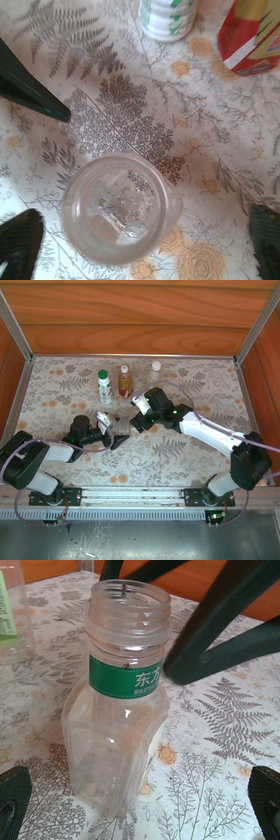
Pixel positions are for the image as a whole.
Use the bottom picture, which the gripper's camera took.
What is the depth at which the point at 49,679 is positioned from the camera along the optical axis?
0.963 ft

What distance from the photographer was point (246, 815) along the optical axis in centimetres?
19.6

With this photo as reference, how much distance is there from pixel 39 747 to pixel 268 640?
207 millimetres

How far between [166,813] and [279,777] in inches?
5.05

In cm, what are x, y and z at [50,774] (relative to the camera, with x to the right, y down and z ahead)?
(-7.9, 6.6, 19.8)

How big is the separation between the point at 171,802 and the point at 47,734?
0.446 feet

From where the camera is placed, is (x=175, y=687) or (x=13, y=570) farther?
(x=175, y=687)

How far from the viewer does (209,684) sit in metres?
0.335

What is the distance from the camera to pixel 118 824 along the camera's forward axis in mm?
176

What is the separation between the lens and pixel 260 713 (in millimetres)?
301

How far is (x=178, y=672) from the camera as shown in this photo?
0.086 m

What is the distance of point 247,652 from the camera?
0.087 metres

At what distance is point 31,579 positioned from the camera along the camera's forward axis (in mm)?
614

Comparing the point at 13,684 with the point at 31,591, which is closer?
the point at 13,684

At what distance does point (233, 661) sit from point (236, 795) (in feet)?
0.541

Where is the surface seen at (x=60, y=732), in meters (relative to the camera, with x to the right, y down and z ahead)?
(-0.082, 0.033, 0.234)

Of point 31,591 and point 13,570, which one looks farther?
point 31,591

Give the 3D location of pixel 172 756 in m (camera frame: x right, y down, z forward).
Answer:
(0.033, 0.057, 0.231)

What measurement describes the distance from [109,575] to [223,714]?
216mm

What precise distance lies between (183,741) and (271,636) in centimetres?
17.6

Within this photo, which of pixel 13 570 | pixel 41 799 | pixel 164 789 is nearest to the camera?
pixel 41 799

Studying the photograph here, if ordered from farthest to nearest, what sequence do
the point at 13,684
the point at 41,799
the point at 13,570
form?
1. the point at 13,684
2. the point at 13,570
3. the point at 41,799

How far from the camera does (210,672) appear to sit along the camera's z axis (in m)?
0.091
